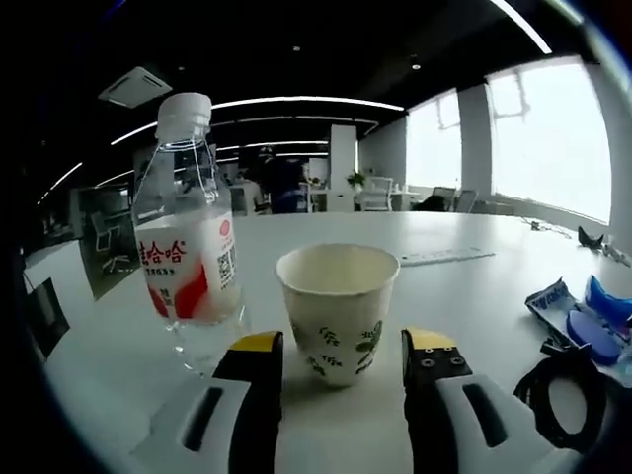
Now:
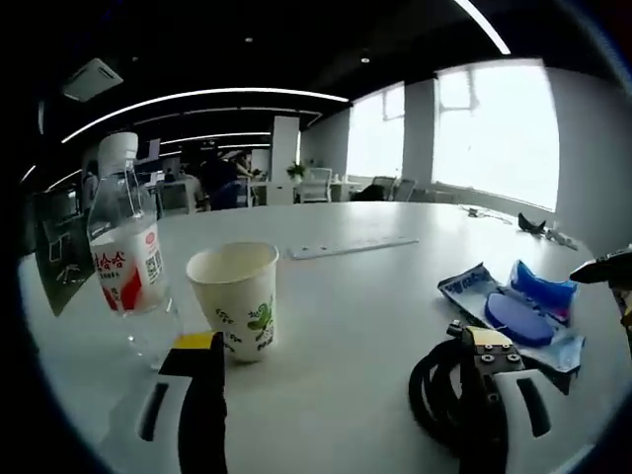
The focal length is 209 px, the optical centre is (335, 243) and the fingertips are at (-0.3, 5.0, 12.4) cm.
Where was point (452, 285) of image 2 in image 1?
[538, 301]
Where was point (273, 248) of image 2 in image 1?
[390, 255]
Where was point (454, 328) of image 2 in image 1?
[550, 346]
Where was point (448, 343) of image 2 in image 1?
[548, 361]
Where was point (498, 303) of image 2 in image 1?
[579, 320]
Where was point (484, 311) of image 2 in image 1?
[566, 328]
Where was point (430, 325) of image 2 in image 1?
[517, 343]
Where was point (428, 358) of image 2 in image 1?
[530, 379]
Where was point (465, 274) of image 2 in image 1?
[548, 289]
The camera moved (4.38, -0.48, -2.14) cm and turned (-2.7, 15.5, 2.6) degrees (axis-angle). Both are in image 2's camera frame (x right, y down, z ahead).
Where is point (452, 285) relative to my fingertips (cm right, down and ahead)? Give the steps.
Match in image 1: (538, 301)
Lens distortion: too large to triangulate
Estimated depth ≈ 23.8 cm
Right of the camera ≈ 15.3 cm
Down from the camera ≈ 5.5 cm
Offset = (right, down, depth) − fingertips = (15.3, 5.5, 23.8) − (-0.3, 5.0, 12.4) = (15.6, 0.5, 11.4) cm
Between the fingers? no
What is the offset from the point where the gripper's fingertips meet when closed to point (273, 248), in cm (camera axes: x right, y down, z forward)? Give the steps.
Match in image 1: (390, 255)
Lens distortion: small
Corrected for the turn = (390, 255) rotated by (2.7, -15.5, -2.6) degrees = (332, 244)
Shift in x = 332 − 273 = 59 px
Pixels from centre = 332 − 335 = -3 px
Depth = (focal length × move right − pixels from centre × move ahead) ÷ shift = (209 × 4.38 − (-3) × (-2.14)) ÷ 59 = (915.42 − 6.42) ÷ 59 = 909 ÷ 59 = 15.4 cm
Right of the camera = (x − centre x) × depth ÷ focal length = (273 − 335) × 15.4 ÷ 209 = -4.6 cm
Down from the camera = (y − centre y) × depth ÷ focal length = (248 − 243) × 15.4 ÷ 209 = 0.4 cm
Offset = (right, down, depth) − fingertips = (-4.6, 0.4, 15.4) − (-0.3, 5.0, 12.4) = (-4.3, -4.6, 3.0) cm
Between the fingers? no
